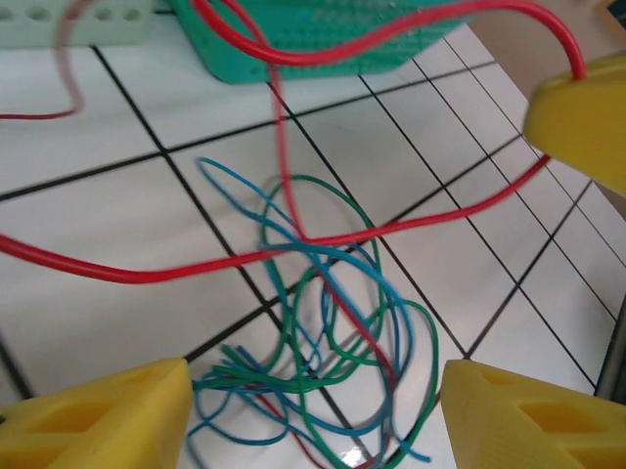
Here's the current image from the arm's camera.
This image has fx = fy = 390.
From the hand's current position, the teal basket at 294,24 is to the left.
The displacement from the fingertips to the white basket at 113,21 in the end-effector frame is 0.109 metres to the left, 0.084 metres up and 0.167 metres forward.
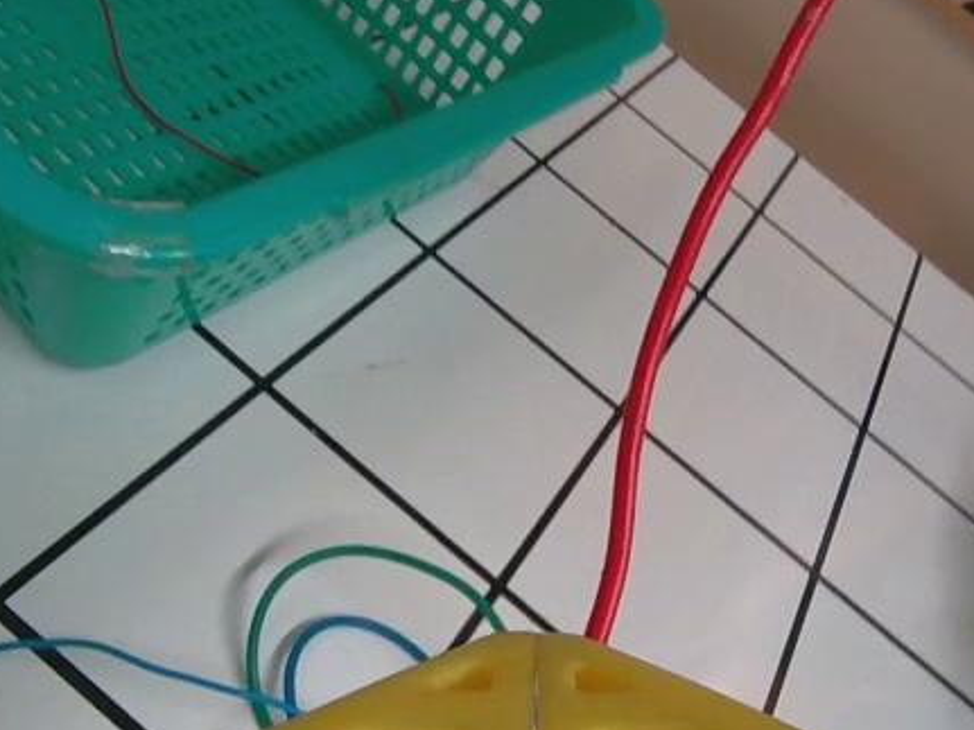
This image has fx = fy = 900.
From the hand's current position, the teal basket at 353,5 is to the left.
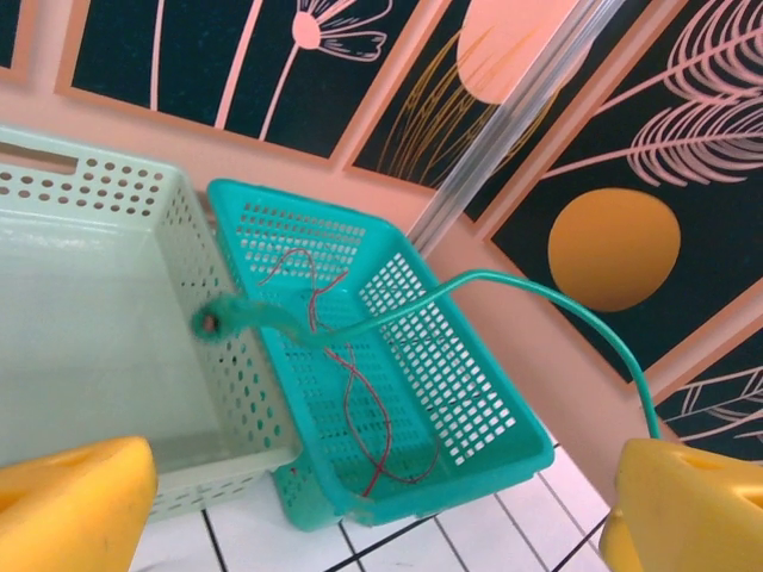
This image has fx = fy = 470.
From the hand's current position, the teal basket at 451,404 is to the right.
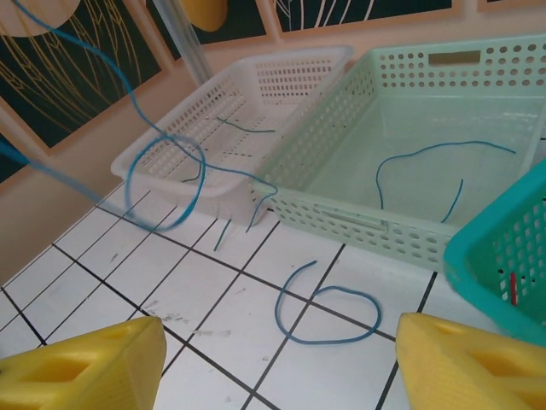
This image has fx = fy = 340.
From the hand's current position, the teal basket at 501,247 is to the right.
